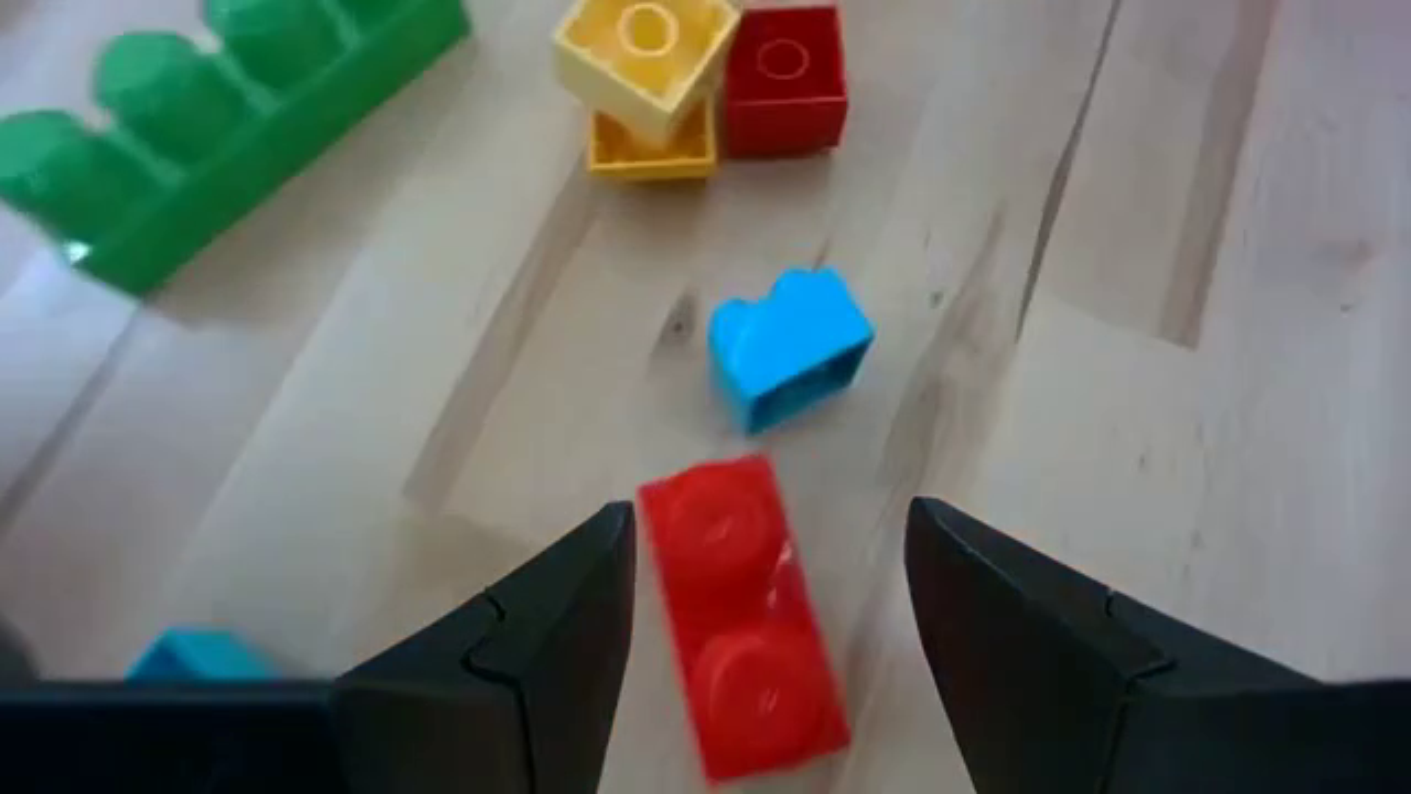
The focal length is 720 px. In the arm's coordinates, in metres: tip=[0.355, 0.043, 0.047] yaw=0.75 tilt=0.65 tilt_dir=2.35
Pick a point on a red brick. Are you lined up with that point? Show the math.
Red brick: at (739, 618)
Spot straight below the gripper: (769, 546)
Offset right in the picture ≈ -0.006 m
Offset up in the picture ≈ -0.014 m
Picture right, in the arm's axes = (cos(yaw), sin(yaw)) = (cos(0.75), sin(0.75)) = (0.732, 0.682)
Picture up, in the arm's axes = (-sin(yaw), cos(yaw)) = (-0.682, 0.732)
Move = offset right * picture right + offset up * picture up = -0.006 * (0.732, 0.682) + (-0.014) * (-0.682, 0.732) = (0.005, -0.014) m
Target = tip + move = (0.355, 0.043) + (0.005, -0.014) = (0.360, 0.029) m
Length of the move = sqrt(0.005^2 + (-0.014)^2) = 0.015 m
Lined up (within 0.02 m)? 0.015 < 0.02, so yes
